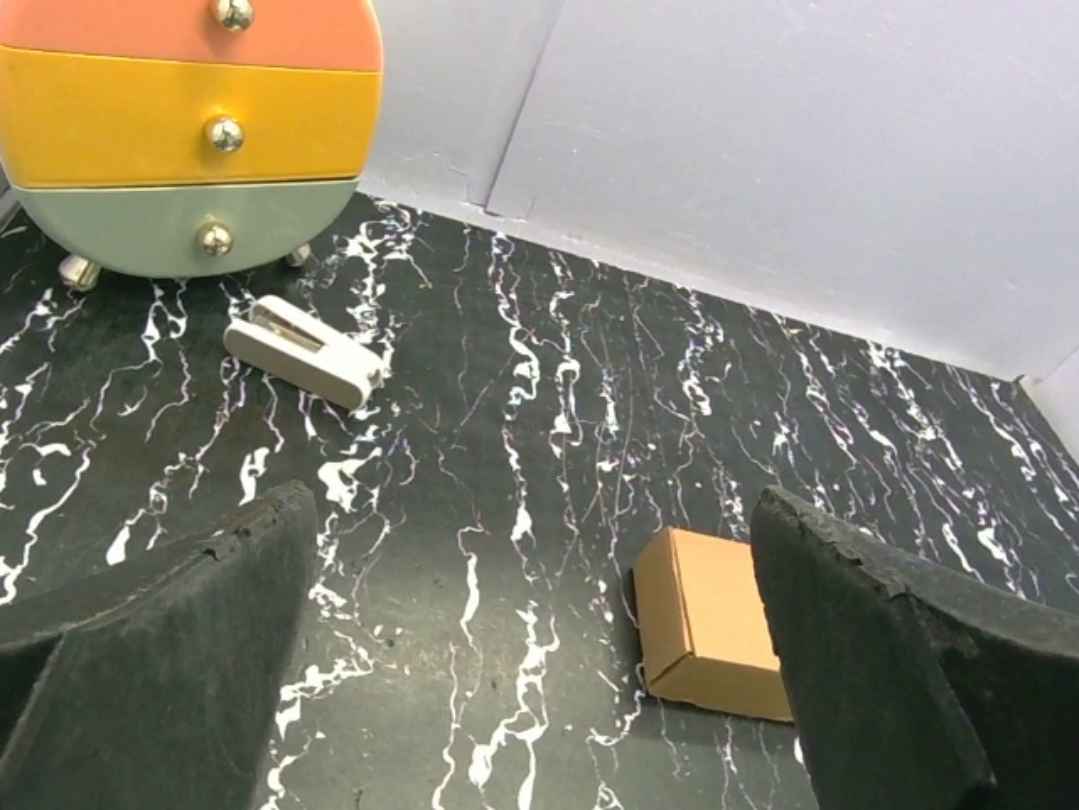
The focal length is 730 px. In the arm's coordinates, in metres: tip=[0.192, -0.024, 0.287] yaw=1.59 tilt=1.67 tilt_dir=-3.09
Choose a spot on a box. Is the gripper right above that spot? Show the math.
Box: at (712, 665)
Going straight down, the gripper lands: below the image
Offset right in the image ≈ 0.198 m
Offset up in the image ≈ 0.104 m
Image right, in the arm's axes = (cos(yaw), sin(yaw)) = (cos(1.59), sin(1.59)) = (-0.019, 1.000)
Image up, in the arm's axes = (-sin(yaw), cos(yaw)) = (-1.000, -0.019)
Move = offset right * image right + offset up * image up = 0.198 * (-0.019, 1.000) + 0.104 * (-1.000, -0.019) = (-0.108, 0.196) m
Goal = tip + move = (0.192, -0.024) + (-0.108, 0.196) = (0.084, 0.172) m
Length of the move = sqrt((-0.108)^2 + 0.196^2) = 0.224 m
Lined up (within 0.02 m)? 0.224 >= 0.02, so no
